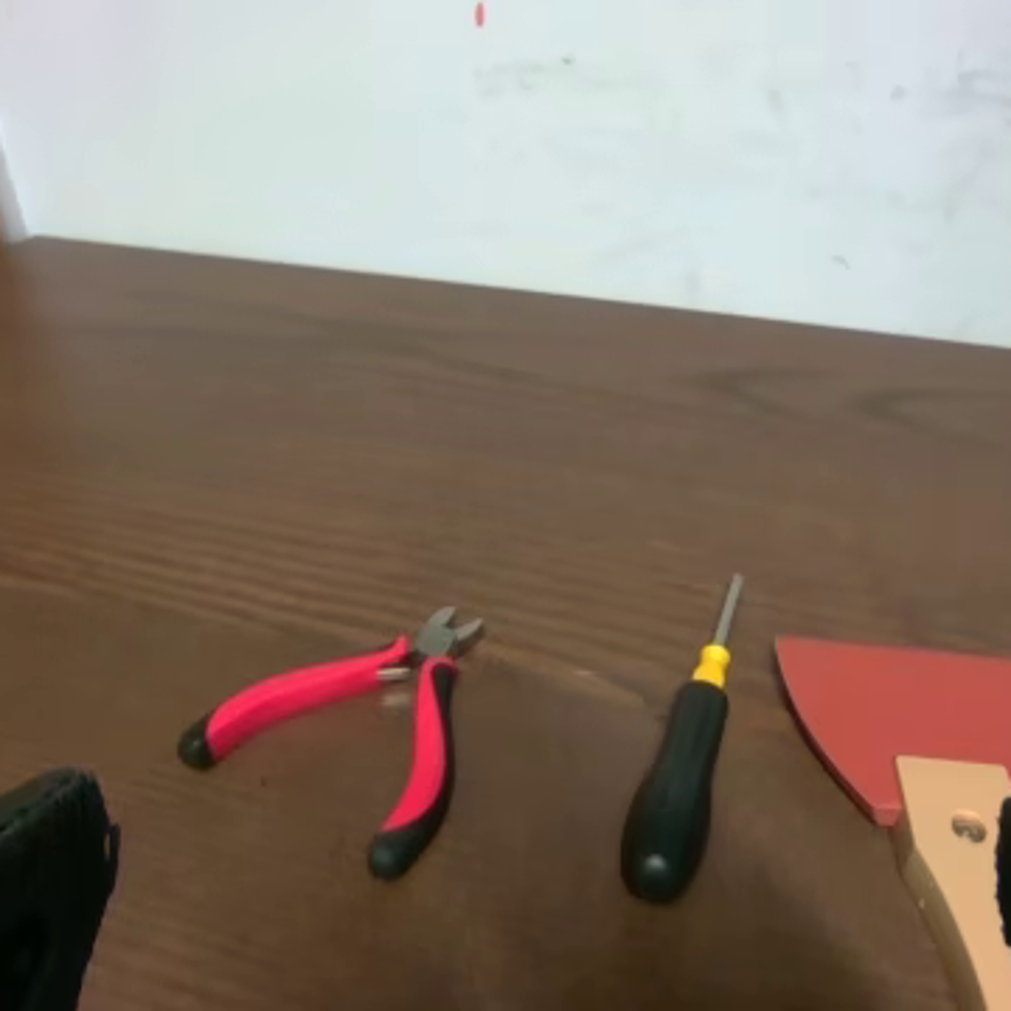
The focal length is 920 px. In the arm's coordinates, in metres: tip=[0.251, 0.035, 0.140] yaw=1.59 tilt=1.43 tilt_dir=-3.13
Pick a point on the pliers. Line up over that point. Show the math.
Pliers: at (433, 737)
Going straight down, the gripper lands: below the picture
Offset right in the picture ≈ -0.034 m
Offset up in the picture ≈ 0.137 m
Picture right, in the arm's axes = (cos(yaw), sin(yaw)) = (cos(1.59), sin(1.59)) = (-0.019, 1.000)
Picture up, in the arm's axes = (-sin(yaw), cos(yaw)) = (-1.000, -0.019)
Move = offset right × picture right + offset up × picture up = -0.034 × (-0.019, 1.000) + 0.137 × (-1.000, -0.019) = (-0.136, -0.037) m
Target = tip + move = (0.251, 0.035) + (-0.136, -0.037) = (0.115, -0.002) m
Distance to move = √((-0.136)² + (-0.037)²) = 0.141 m
Lined up to begin with (within 0.02 m)? 0.141 ≥ 0.02, so no
